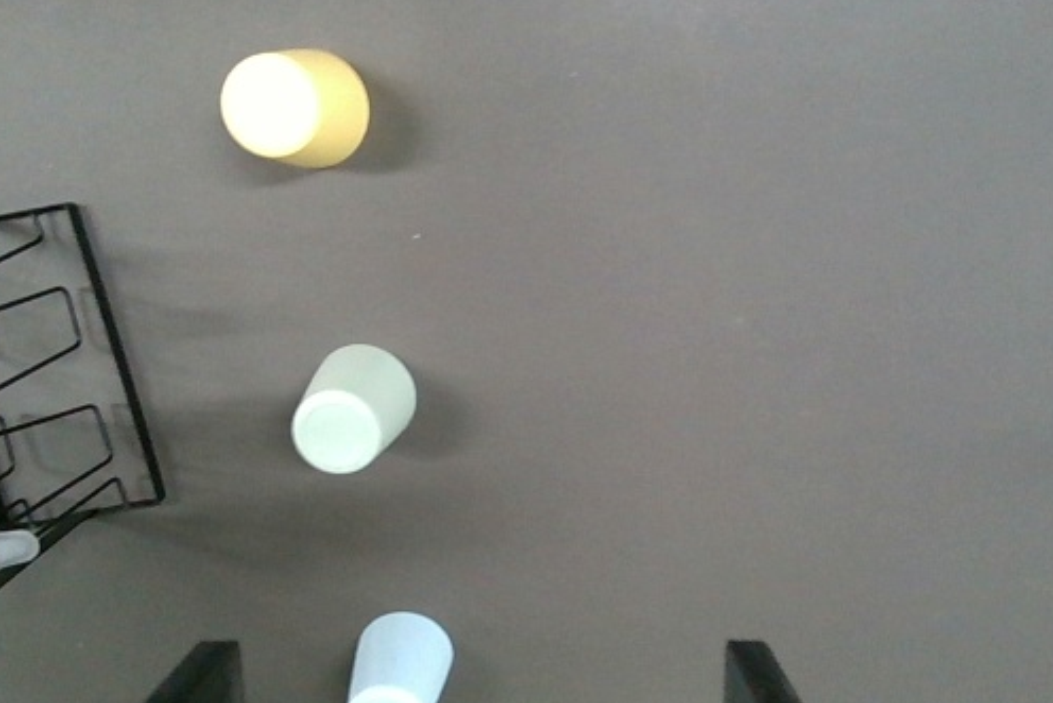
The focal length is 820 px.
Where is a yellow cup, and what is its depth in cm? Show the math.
Pixel: (291, 103)
Edge pixels: (295, 49), (295, 164)
Apparent span = 164 - 49 = 115 px
True span ~ 6.4 cm
Depth = focal length * true span / apparent span = 820 * 6.4 / 115 = 45.6 cm
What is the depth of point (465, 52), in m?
0.531
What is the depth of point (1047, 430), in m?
0.598
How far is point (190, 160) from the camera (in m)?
0.554
